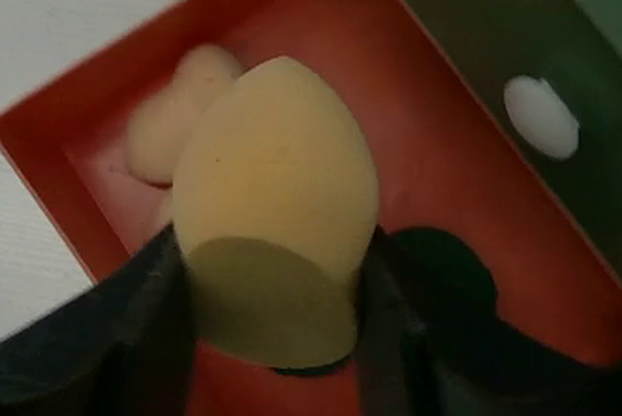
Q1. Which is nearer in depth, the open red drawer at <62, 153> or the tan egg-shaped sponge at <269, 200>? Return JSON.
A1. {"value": "tan egg-shaped sponge"}

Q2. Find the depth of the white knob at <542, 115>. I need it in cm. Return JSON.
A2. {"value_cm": 16.9}

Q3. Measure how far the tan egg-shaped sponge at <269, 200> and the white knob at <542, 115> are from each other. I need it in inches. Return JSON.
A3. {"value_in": 3.2}

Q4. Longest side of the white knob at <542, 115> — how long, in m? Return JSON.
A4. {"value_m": 0.022}

